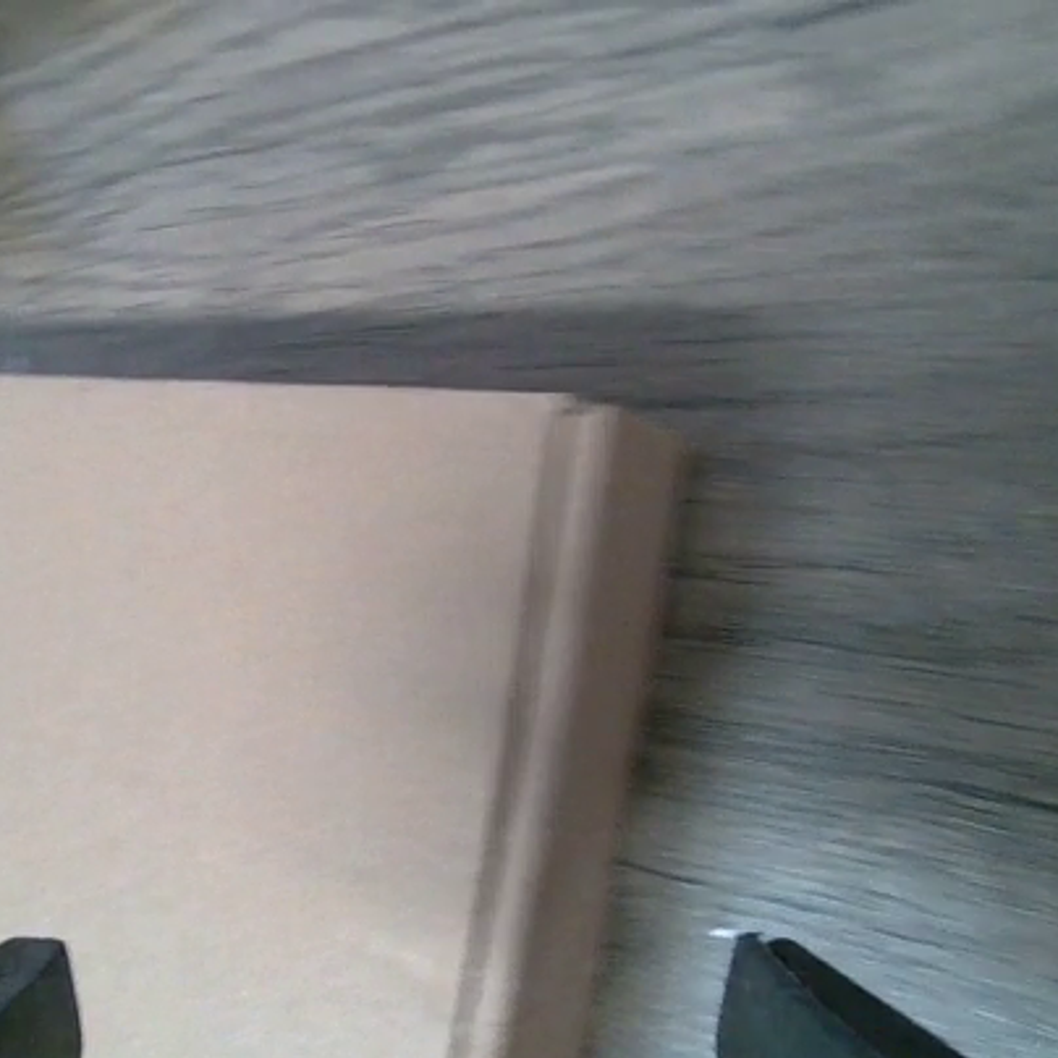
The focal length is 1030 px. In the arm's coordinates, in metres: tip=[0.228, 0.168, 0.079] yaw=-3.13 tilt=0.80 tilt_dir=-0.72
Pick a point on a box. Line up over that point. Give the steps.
Box: pixel (226, 687)
Spot straight below the gripper: (688, 886)
Offset right in the picture ≈ -0.062 m
Offset up in the picture ≈ 0.029 m
Picture right, in the arm's axes = (cos(yaw), sin(yaw)) = (cos(-3.13), sin(-3.13)) = (-1.000, -0.012)
Picture up, in the arm's axes = (-sin(yaw), cos(yaw)) = (0.012, -1.000)
Move = offset right × picture right + offset up × picture up = -0.062 × (-1.000, -0.012) + 0.029 × (0.012, -1.000) = (0.062, -0.028) m
Target = tip + move = (0.228, 0.168) + (0.062, -0.028) = (0.290, 0.140) m
Length of the move = √(0.062² + (-0.028)²) = 0.068 m
Lined up to begin with (within 0.02 m)? 0.068 ≥ 0.02, so no
